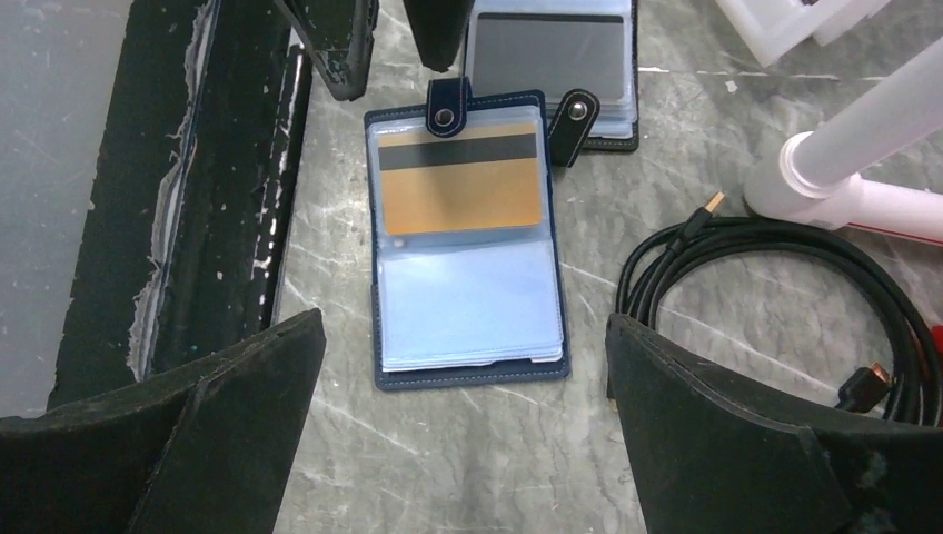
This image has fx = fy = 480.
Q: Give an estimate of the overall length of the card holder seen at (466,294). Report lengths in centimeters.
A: Roughly 16.0 cm
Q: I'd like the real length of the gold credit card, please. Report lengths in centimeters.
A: Roughly 8.6 cm
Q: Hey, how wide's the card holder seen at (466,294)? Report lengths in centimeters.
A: Roughly 10.0 cm
